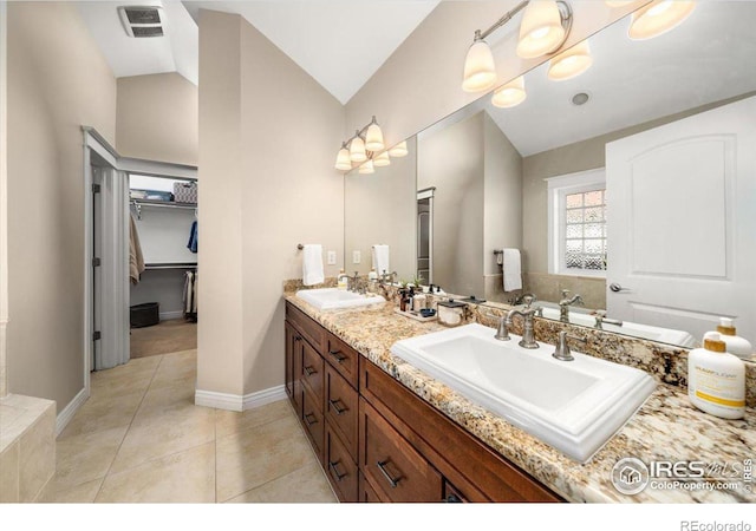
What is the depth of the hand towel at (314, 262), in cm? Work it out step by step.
Edges: (312, 243), (313, 286)
Actual size ≈ 33.3 cm
Size in the image = √((313 - 312)² + (286 - 243)²) = 43 px
Focal length ≈ 280 px
Distance = focal length × actual size / size in the image = 280 × 33.3 / 43 = 216.8 cm
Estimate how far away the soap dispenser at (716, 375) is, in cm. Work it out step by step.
Edges: (716, 332), (716, 417)
Actual size ≈ 18.3 cm
Size in the image = 417 - 332 = 85 px
Distance = focal length × actual size / size in the image = 280 × 18.3 / 85 = 60.3 cm
